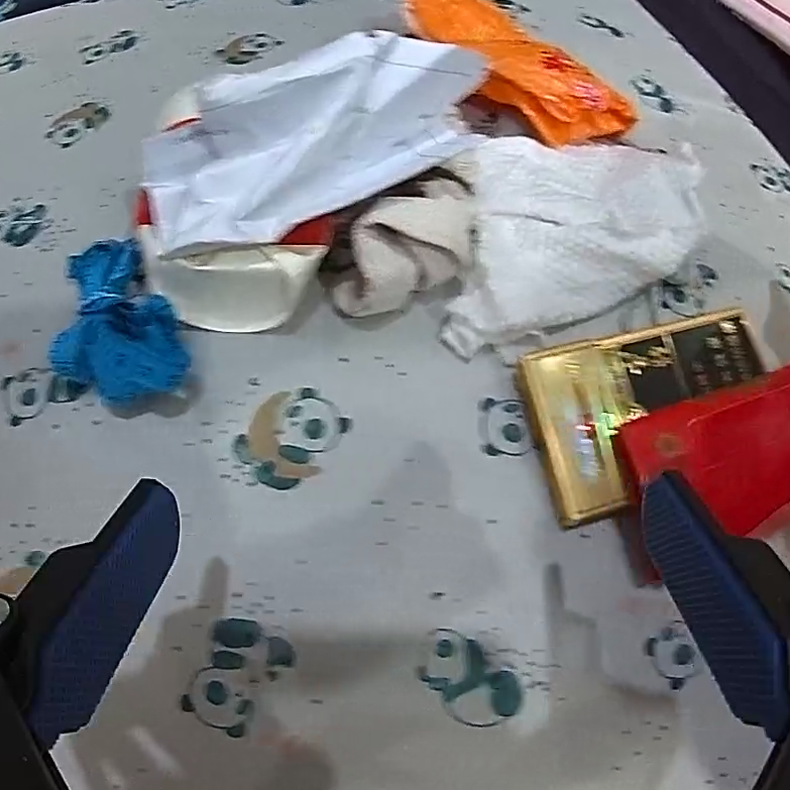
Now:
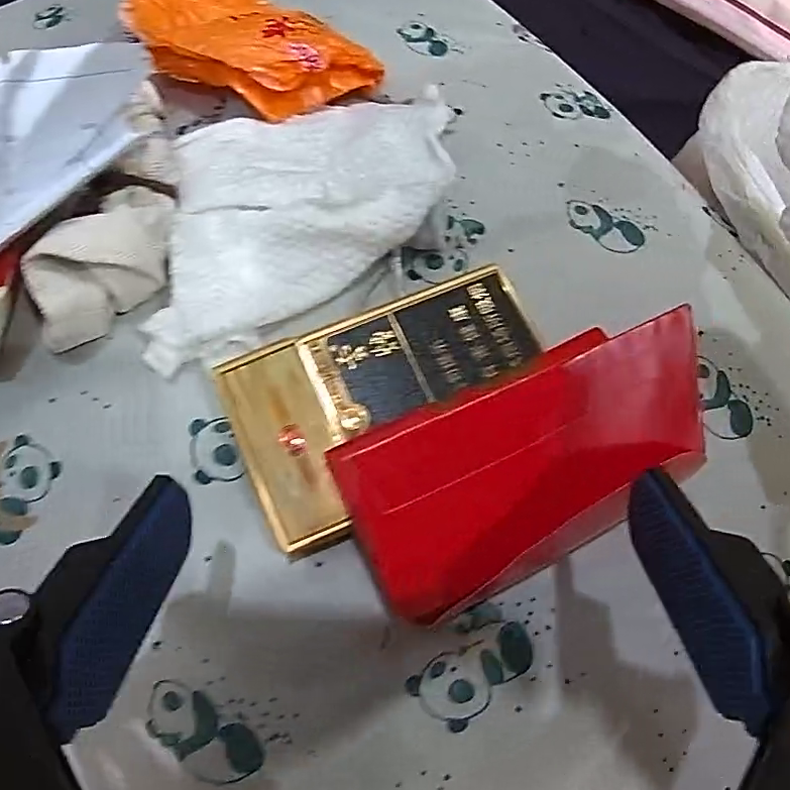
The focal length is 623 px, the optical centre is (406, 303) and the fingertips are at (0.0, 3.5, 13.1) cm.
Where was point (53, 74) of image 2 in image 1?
[413, 62]
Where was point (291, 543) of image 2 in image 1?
[577, 513]
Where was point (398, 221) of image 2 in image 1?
[667, 256]
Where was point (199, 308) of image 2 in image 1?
[504, 300]
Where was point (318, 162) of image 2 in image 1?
[590, 192]
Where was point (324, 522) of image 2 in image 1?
[604, 499]
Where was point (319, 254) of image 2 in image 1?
[601, 273]
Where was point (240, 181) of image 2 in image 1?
[537, 195]
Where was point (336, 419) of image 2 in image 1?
[620, 414]
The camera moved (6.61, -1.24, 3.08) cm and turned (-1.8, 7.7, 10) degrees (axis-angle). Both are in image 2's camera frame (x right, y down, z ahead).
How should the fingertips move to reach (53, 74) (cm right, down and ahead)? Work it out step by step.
Match in image 1: (413, 62)
Lens distortion: too large to triangulate
Depth by eye ≈ 15.2 cm
Right of the camera ≈ -10.3 cm
Down from the camera ≈ -6.7 cm
Offset = (right, down, depth) − fingertips = (-10.3, -6.7, 15.2) − (0.0, 3.5, 13.1) = (-10.3, -10.2, 2.1) cm
If I closed now, would that point be between the fingertips? no
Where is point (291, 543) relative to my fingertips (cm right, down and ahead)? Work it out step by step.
Match in image 1: (577, 513)
Lens distortion: too large to triangulate
Depth by eye ≈ 14.8 cm
Right of the camera ≈ -2.9 cm
Down from the camera ≈ 6.1 cm
Offset = (right, down, depth) − fingertips = (-2.9, 6.1, 14.8) − (0.0, 3.5, 13.1) = (-2.9, 2.6, 1.7) cm
If I closed now, would that point be between the fingertips? no
